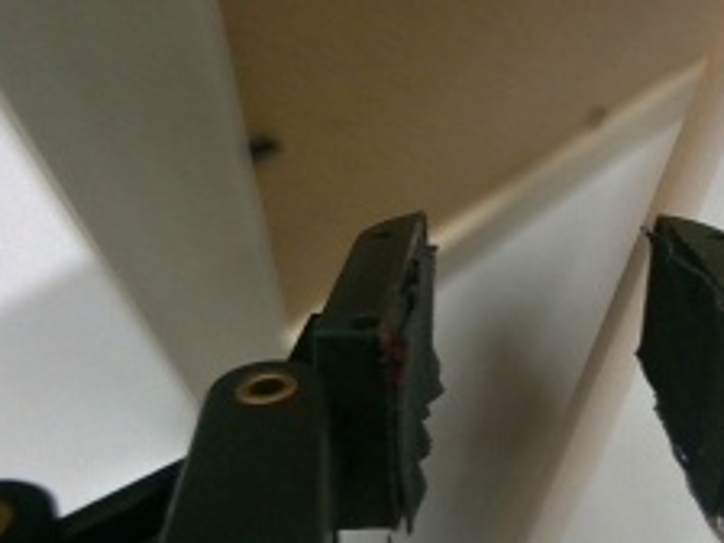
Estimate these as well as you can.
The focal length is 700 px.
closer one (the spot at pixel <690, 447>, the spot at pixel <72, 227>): spot at pixel <690, 447>
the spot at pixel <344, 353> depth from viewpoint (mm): 78
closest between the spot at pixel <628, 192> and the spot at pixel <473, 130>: spot at pixel <473, 130>
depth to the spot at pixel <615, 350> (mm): 178
